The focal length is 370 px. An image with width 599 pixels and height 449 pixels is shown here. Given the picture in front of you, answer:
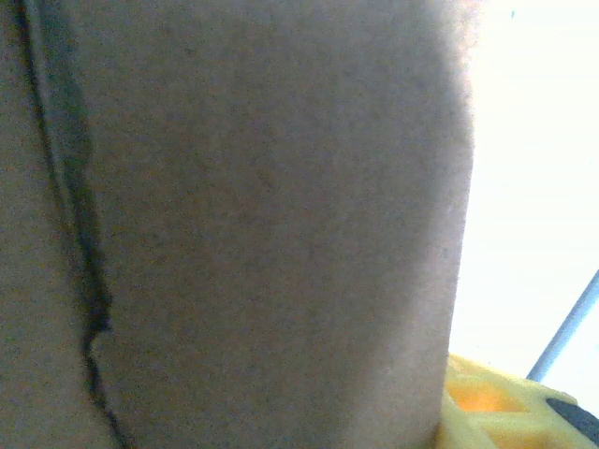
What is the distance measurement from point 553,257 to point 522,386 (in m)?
0.169

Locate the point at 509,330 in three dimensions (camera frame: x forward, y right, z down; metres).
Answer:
(0.216, 0.126, 0.064)

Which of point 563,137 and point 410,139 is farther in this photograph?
point 563,137

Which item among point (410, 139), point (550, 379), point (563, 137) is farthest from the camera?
point (550, 379)

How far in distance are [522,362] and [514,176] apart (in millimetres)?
113

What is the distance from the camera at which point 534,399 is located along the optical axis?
62mm

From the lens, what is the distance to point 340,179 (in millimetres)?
50

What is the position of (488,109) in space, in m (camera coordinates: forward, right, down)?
(0.192, 0.100, -0.061)

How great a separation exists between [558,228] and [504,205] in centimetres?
3.0

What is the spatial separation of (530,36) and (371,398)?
0.202 meters

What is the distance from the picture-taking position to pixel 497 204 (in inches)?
7.95

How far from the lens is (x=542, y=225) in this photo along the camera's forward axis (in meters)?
0.198

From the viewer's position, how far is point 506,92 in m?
0.188

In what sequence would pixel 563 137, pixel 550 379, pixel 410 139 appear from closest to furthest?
pixel 410 139
pixel 563 137
pixel 550 379

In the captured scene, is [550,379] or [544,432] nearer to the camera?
[544,432]

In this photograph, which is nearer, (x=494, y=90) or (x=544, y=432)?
(x=544, y=432)

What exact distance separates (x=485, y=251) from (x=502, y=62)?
0.335 feet

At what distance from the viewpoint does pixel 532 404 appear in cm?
6.0

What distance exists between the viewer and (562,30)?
0.176m

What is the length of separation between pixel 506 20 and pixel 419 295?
0.189 meters

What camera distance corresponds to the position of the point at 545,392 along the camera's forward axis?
6.4 cm

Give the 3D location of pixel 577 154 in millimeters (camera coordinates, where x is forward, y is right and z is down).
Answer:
(186, 144, -36)

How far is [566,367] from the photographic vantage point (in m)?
0.211
